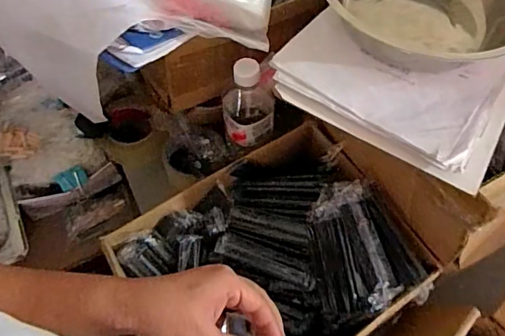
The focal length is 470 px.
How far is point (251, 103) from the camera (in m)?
0.553
